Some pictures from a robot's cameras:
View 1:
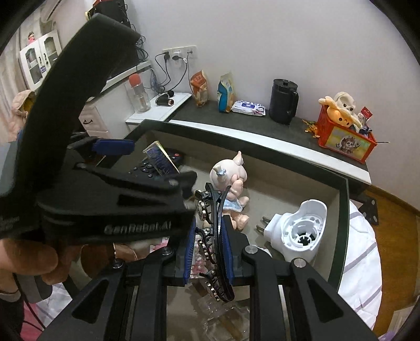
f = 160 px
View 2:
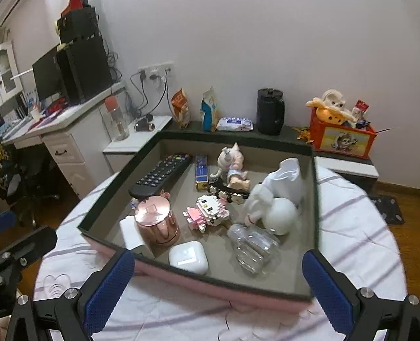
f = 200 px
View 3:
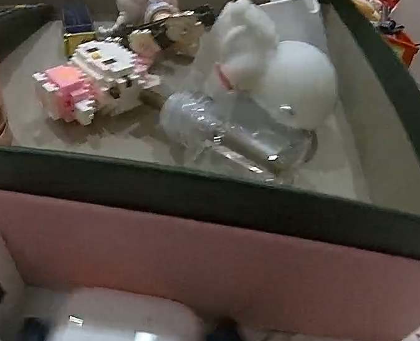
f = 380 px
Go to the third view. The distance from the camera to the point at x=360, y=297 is 10.0 centimetres.
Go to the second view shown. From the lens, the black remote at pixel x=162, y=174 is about 30.5 centimetres away.
